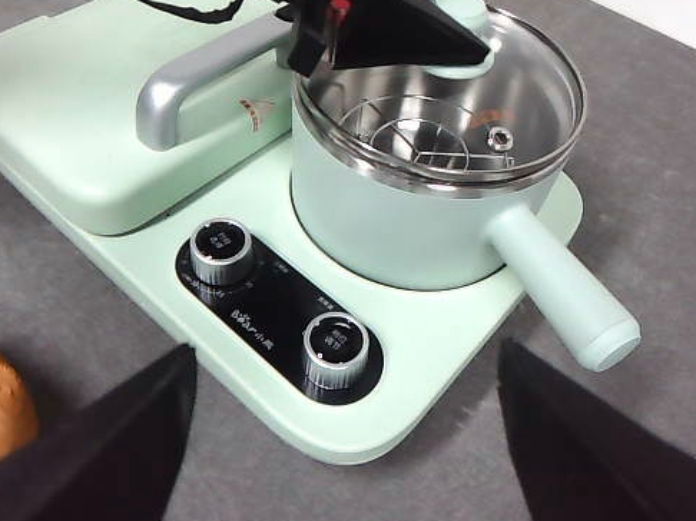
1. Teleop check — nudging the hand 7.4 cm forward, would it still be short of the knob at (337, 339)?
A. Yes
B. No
A
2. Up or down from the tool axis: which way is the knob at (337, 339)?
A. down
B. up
A
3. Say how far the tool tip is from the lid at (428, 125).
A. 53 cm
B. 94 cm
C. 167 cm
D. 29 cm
D
